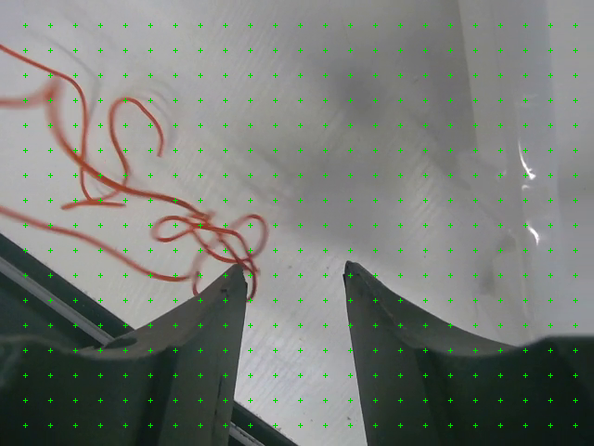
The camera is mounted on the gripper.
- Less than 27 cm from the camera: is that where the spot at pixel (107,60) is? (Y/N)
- Y
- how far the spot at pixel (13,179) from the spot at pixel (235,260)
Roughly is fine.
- 14 cm
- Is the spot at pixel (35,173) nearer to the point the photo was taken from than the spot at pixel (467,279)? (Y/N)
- N
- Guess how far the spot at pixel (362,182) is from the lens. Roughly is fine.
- 18 cm
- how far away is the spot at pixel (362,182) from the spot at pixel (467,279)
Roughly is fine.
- 7 cm
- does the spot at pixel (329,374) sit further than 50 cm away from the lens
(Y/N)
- N
